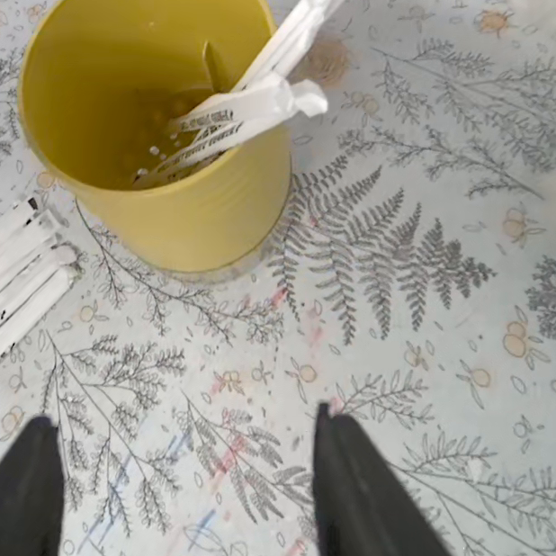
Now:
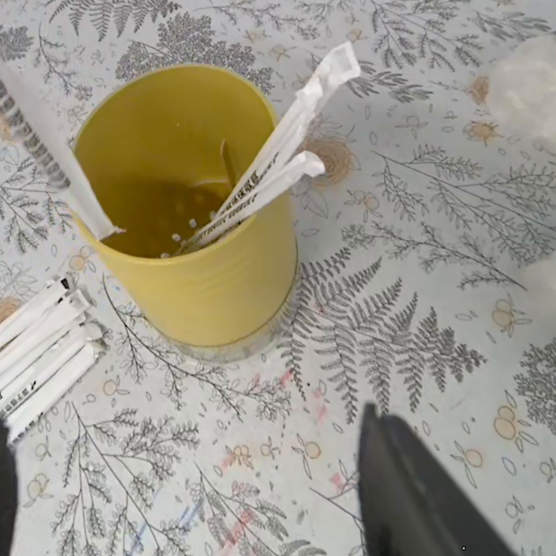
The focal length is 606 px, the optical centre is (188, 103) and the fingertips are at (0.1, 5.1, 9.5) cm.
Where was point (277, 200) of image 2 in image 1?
[269, 131]
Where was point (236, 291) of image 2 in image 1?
[222, 218]
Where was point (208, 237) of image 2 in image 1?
[190, 160]
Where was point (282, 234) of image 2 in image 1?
[277, 151]
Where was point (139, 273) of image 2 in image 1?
[115, 205]
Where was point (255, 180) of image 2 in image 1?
[248, 92]
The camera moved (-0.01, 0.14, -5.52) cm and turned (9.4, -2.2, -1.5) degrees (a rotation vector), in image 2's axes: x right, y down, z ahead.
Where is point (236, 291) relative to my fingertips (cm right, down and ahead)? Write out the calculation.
Same point in image 1: (222, 218)
Lens distortion: small, but non-square pixels can throw off triangulation
Depth by eye ≈ 31.1 cm
Right of the camera ≈ 2.4 cm
Down from the camera ≈ 9.0 cm
From the fingertips = (right, down, depth) − fingertips = (2.4, 9.0, 31.1) − (0.1, 5.1, 9.5) = (2.3, 3.9, 21.6) cm
Between the fingers? no
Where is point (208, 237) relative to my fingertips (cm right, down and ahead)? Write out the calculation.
Same point in image 1: (190, 160)
Lens distortion: small, but non-square pixels can throw off triangulation
Depth by eye ≈ 31.8 cm
Right of the camera ≈ 1.0 cm
Down from the camera ≈ 6.6 cm
From the fingertips = (right, down, depth) − fingertips = (1.0, 6.6, 31.8) − (0.1, 5.1, 9.5) = (0.9, 1.5, 22.3) cm
Between the fingers? no
